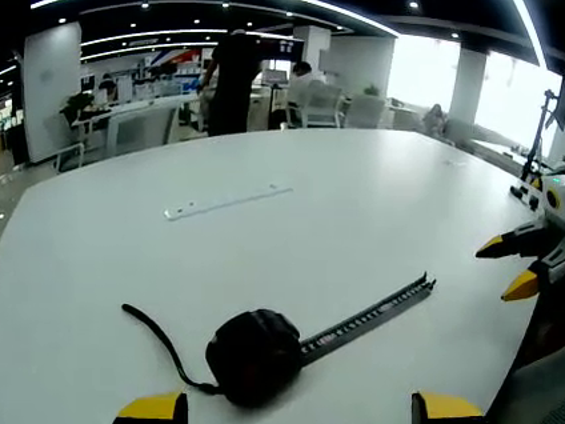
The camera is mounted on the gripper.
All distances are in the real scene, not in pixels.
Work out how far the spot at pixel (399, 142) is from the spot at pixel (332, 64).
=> 6.01 meters.
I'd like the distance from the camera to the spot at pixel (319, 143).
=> 1.04 meters.
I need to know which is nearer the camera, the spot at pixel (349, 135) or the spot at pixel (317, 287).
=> The spot at pixel (317, 287).
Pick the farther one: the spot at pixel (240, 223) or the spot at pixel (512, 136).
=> The spot at pixel (512, 136).
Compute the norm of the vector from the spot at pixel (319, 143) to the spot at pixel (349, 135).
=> 0.25 meters.
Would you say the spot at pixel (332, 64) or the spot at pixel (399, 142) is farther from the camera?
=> The spot at pixel (332, 64).
